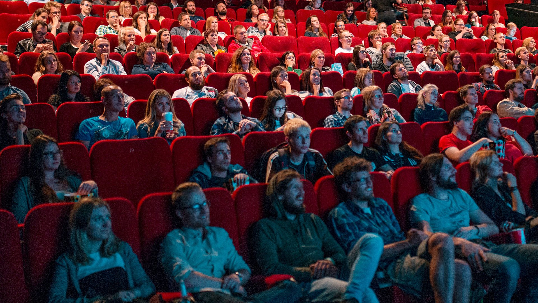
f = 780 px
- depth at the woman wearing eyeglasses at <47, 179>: 448 cm
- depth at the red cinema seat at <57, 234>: 390 cm
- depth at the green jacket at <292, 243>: 430 cm
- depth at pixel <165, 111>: 550 cm
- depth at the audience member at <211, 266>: 411 cm
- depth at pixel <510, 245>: 457 cm
